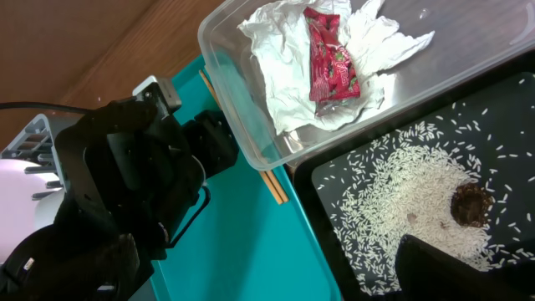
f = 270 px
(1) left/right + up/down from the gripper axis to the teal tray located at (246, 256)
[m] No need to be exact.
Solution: The sideways and vertical offset from the gripper's axis to the teal tray located at (246, 256) is 0.03 m to the left and 0.23 m down.
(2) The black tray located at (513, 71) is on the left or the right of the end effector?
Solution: The black tray located at (513, 71)? right.
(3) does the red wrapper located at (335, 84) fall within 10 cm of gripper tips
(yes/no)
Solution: no
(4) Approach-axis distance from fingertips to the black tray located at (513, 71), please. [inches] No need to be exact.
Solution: That'd be 8 in.
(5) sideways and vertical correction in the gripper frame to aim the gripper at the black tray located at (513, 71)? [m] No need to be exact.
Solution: Move 0.24 m to the right and 0.03 m up.
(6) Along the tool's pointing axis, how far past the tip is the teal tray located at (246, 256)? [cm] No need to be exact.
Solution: 22 cm or so.
